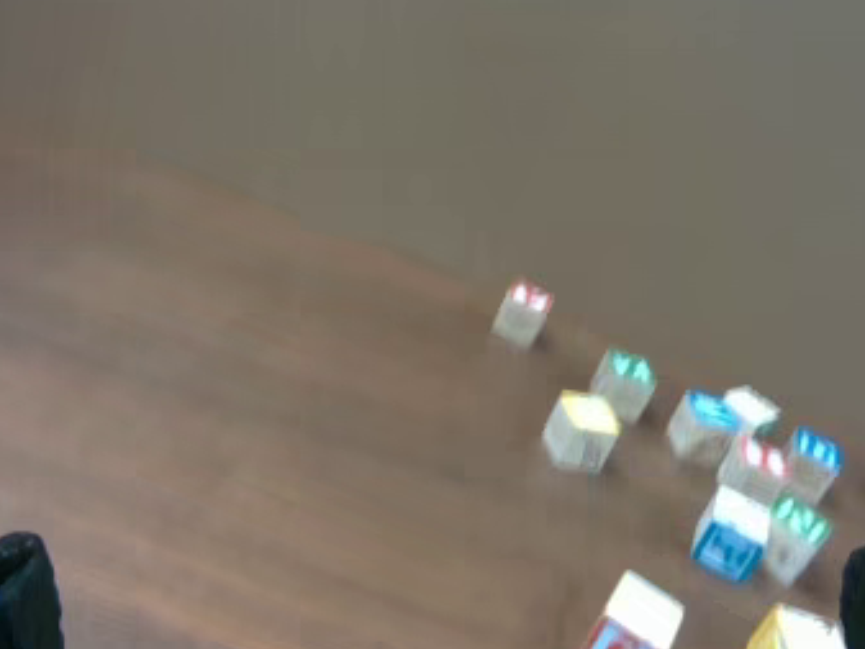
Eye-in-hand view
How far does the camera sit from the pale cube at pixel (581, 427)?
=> approx. 46.3 centimeters
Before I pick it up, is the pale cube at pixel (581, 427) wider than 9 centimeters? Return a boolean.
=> false
